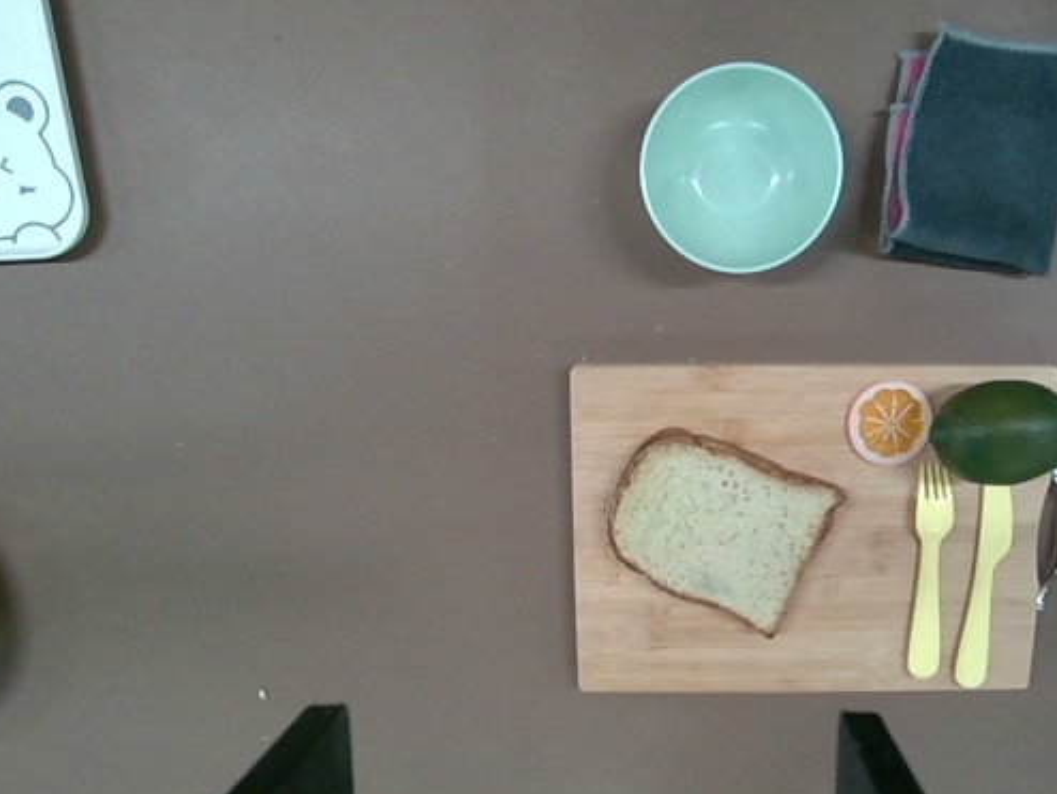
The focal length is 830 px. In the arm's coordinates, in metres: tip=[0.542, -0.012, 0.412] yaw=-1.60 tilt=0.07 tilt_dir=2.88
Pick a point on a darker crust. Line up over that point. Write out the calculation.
Darker crust: pixel (672, 435)
Where the gripper would land: (642, 409)
Offset right in the image ~ 0.020 m
Offset up in the image ~ -0.017 m
Image right, in the arm's axes = (cos(yaw), sin(yaw)) = (cos(-1.60), sin(-1.60)) = (-0.029, -1.000)
Image up, in the arm's axes = (-sin(yaw), cos(yaw)) = (1.000, -0.029)
Move = offset right * image right + offset up * image up = 0.020 * (-0.029, -1.000) + (-0.017) * (1.000, -0.029) = (-0.018, -0.020) m
Target = tip + move = (0.542, -0.012) + (-0.018, -0.020) = (0.524, -0.032) m
Distance to move = sqrt((-0.018)**2 + (-0.020)**2) = 0.027 m
Lined up to begin with (within 0.02 m)? 0.027 >= 0.02, so no
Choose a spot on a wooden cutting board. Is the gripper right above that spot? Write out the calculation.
Wooden cutting board: pixel (647, 638)
Where the gripper would land: (642, 409)
Offset right in the image ~ 0.000 m
Offset up in the image ~ -0.168 m
Image right, in the arm's axes = (cos(yaw), sin(yaw)) = (cos(-1.60), sin(-1.60)) = (-0.029, -1.000)
Image up, in the arm's axes = (-sin(yaw), cos(yaw)) = (1.000, -0.029)
Move = offset right * image right + offset up * image up = 0.000 * (-0.029, -1.000) + (-0.168) * (1.000, -0.029) = (-0.168, 0.005) m
Target = tip + move = (0.542, -0.012) + (-0.168, 0.005) = (0.374, -0.007) m
Distance to move = sqrt((-0.168)**2 + 0.005**2) = 0.168 m
Lined up (within 0.02 m)? 0.168 >= 0.02, so no
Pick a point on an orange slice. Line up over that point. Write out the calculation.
Orange slice: pixel (891, 414)
Where the gripper would land: (642, 409)
Offset right in the image ~ 0.165 m
Offset up in the image ~ -0.005 m
Image right, in the arm's axes = (cos(yaw), sin(yaw)) = (cos(-1.60), sin(-1.60)) = (-0.029, -1.000)
Image up, in the arm's axes = (-sin(yaw), cos(yaw)) = (1.000, -0.029)
Move = offset right * image right + offset up * image up = 0.165 * (-0.029, -1.000) + (-0.005) * (1.000, -0.029) = (-0.010, -0.165) m
Target = tip + move = (0.542, -0.012) + (-0.010, -0.165) = (0.532, -0.177) m
Distance to move = sqrt((-0.010)**2 + (-0.165)**2) = 0.165 m
Lined up to begin with (within 0.02 m)? 0.165 >= 0.02, so no
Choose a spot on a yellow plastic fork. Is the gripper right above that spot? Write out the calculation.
Yellow plastic fork: pixel (933, 491)
Where the gripper would land: (642, 409)
Offset right in the image ~ 0.196 m
Offset up in the image ~ -0.058 m
Image right, in the arm's axes = (cos(yaw), sin(yaw)) = (cos(-1.60), sin(-1.60)) = (-0.029, -1.000)
Image up, in the arm's axes = (-sin(yaw), cos(yaw)) = (1.000, -0.029)
Move = offset right * image right + offset up * image up = 0.196 * (-0.029, -1.000) + (-0.058) * (1.000, -0.029) = (-0.064, -0.194) m
Target = tip + move = (0.542, -0.012) + (-0.064, -0.194) = (0.478, -0.206) m
Distance to move = sqrt((-0.064)**2 + (-0.194)**2) = 0.204 m
Lined up (within 0.02 m)? 0.204 >= 0.02, so no
